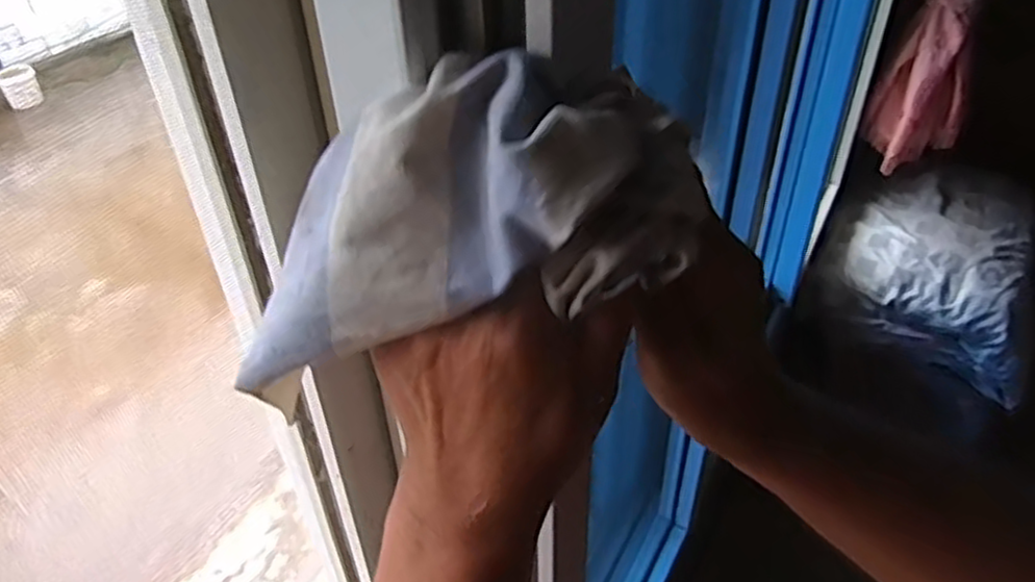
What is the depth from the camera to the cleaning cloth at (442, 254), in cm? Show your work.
Opposite edges: (235, 380), (706, 210)
Physical size parallel to the image plane ≈ 17.4 cm
Size in the image = √((706 - 235)² + (380 - 210)²) = 501 px
Focal length ≈ 720 px
Distance from the camera = focal length × physical size / size in the image = 720 × 17.4 / 501 = 25.0 cm
